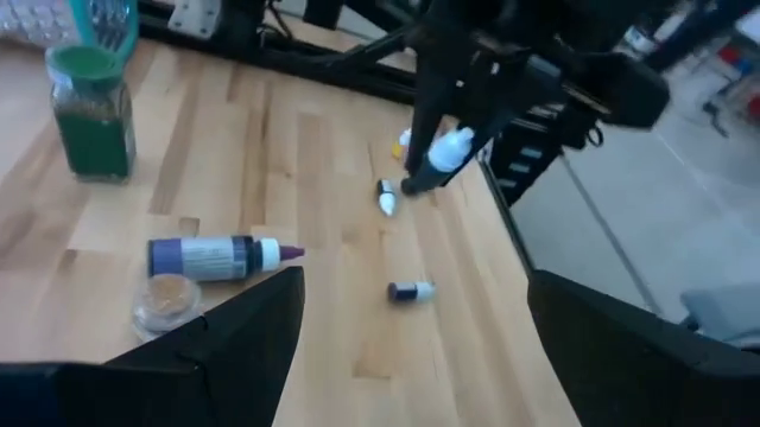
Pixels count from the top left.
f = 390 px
- If I'm looking through this camera, how far away is the bottle at pixel 204,259? Round it. Don't use digits.
- twenty-nine centimetres
- For the next grasp on the bottle at pixel 204,259, shift left or shift right?
- left
